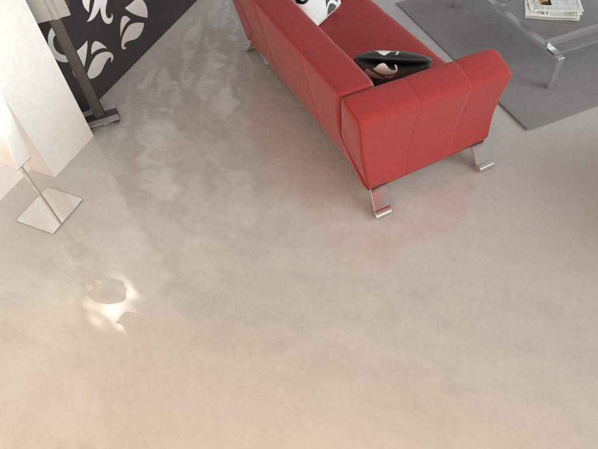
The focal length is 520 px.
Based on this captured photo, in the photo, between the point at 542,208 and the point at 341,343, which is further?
the point at 542,208

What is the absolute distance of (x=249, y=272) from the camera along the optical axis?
273 centimetres

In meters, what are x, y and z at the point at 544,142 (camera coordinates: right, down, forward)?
(1.51, -0.50, 3.18)

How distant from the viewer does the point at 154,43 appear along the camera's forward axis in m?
4.11

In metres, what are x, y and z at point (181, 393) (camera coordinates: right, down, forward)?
(-0.53, 0.77, 2.36)

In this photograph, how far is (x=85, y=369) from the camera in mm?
2456

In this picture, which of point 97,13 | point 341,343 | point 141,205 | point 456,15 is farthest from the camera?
point 456,15

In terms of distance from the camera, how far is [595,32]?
11.0 ft

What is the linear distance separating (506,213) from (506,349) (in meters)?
0.82

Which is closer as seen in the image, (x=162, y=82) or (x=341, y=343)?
(x=341, y=343)

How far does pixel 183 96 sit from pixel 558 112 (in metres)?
2.52

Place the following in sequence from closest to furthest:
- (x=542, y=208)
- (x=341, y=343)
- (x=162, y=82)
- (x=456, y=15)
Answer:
(x=341, y=343) → (x=542, y=208) → (x=162, y=82) → (x=456, y=15)

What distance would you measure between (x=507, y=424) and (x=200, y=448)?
1.31 m

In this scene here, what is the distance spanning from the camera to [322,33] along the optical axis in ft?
9.06

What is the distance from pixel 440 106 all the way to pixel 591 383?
143 centimetres

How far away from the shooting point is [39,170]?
3.28m

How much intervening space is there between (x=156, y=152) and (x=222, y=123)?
47 cm

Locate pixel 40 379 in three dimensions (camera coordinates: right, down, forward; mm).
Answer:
(-1221, 728, 2442)

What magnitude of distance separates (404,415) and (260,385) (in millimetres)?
649

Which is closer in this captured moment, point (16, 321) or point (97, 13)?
point (16, 321)

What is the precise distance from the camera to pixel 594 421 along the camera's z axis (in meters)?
2.17

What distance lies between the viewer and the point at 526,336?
2.42 m

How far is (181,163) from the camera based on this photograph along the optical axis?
3.27m
